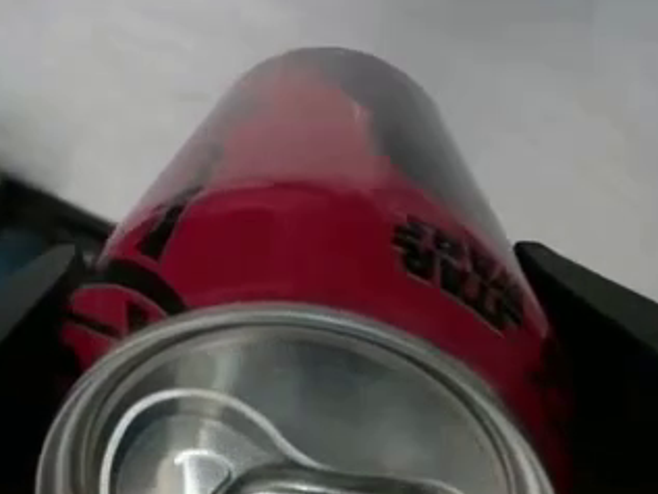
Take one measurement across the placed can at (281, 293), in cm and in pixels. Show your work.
Physical span: about 5.1 cm
Edges: (75, 293), (530, 293)
Span in the image = 530 - 75 = 455 px
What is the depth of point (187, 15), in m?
0.242
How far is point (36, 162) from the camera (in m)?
0.284
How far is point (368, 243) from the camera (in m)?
0.070
